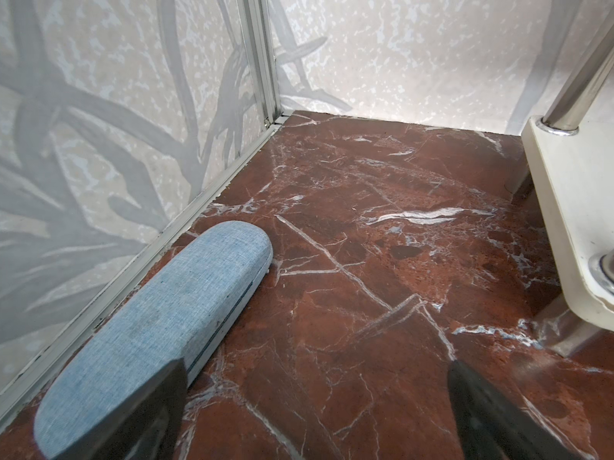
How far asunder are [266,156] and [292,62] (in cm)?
18.7

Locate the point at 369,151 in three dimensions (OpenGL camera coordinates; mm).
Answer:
(83, 96, -336)

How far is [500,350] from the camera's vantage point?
165mm

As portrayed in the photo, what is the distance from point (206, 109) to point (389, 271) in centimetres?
31.9

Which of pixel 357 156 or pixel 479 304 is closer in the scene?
pixel 479 304

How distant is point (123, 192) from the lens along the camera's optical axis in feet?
0.94

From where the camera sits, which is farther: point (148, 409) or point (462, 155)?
point (462, 155)

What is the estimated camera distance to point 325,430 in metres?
0.15

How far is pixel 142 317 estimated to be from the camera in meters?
0.16

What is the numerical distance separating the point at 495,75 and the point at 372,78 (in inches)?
6.51

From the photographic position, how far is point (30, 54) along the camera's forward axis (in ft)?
0.67

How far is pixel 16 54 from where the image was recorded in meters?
0.20

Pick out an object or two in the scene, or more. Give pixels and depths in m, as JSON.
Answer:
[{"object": "blue-grey case", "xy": [160, 318], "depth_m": 0.160}]

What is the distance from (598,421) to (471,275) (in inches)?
3.86

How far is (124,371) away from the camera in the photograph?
0.470 feet

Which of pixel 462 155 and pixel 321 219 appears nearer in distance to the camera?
pixel 321 219

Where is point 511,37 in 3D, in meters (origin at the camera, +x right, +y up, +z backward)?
(0.254, 0.223, -0.306)

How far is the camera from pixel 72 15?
22.0 centimetres
